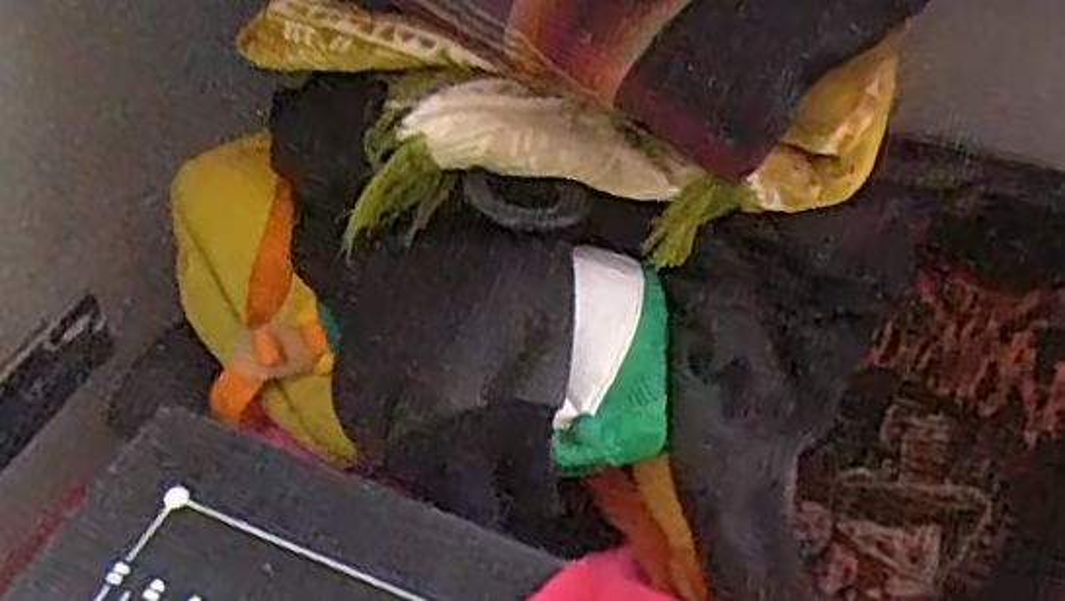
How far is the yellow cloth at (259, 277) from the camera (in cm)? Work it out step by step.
Edge pixels: (242, 134), (339, 466)
Actual size ~ 21.0 cm
Size in pixels = sqrt((339 - 242)**2 + (466 - 134)**2) = 346 px
Focal length ~ 1140 px
Depth = focal length * actual size / size in pixels = 1140 * 21.0 / 346 = 69.2 cm
